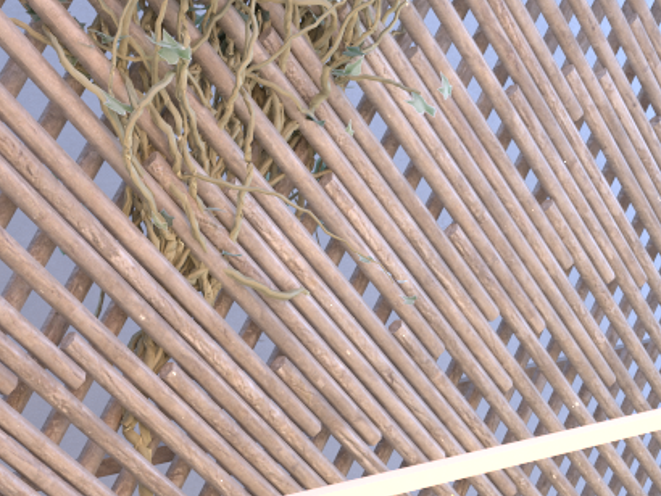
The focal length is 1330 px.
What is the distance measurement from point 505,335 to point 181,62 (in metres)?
0.98

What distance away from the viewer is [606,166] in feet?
10.6

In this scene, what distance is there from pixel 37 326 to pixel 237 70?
1538 mm

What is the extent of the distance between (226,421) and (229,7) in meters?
0.62

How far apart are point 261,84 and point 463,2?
1.91ft

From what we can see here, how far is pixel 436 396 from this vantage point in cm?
268

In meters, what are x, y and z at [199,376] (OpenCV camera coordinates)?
(-0.22, 0.20, 2.29)

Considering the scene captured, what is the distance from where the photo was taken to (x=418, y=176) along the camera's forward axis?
2.77 m

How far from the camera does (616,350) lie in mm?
3308

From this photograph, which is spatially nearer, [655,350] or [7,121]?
[7,121]

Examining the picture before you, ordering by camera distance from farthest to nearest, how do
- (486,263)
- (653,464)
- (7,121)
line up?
(653,464), (486,263), (7,121)

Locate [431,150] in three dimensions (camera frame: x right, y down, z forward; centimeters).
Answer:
(19, -16, 273)

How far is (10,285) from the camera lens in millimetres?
2140

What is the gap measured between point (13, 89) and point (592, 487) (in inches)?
61.0

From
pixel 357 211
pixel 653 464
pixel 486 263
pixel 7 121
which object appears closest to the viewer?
pixel 7 121

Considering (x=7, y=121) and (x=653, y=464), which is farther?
(x=653, y=464)

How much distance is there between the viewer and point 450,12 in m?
2.77

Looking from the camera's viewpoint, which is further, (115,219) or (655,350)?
(655,350)

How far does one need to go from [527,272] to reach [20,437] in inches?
49.0

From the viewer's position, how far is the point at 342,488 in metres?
0.60

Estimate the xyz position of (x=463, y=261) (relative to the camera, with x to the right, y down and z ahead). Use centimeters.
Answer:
(26, 3, 277)

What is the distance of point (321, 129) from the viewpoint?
8.27ft

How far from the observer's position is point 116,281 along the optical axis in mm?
2188
